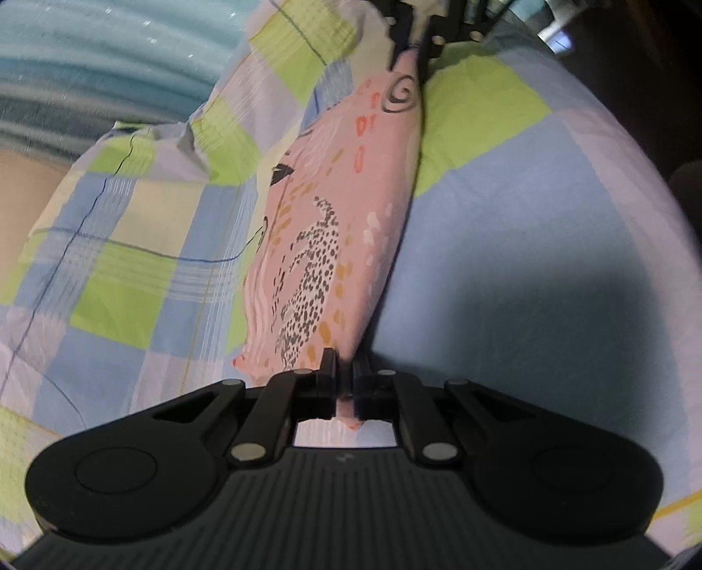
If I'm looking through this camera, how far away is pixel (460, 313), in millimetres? 120 mm
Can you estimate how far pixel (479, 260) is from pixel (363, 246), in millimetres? 57 mm
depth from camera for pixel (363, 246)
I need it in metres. 0.156 m
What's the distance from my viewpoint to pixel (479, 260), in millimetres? 121 mm
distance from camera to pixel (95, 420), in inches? 12.8 in
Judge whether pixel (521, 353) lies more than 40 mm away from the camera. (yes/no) yes
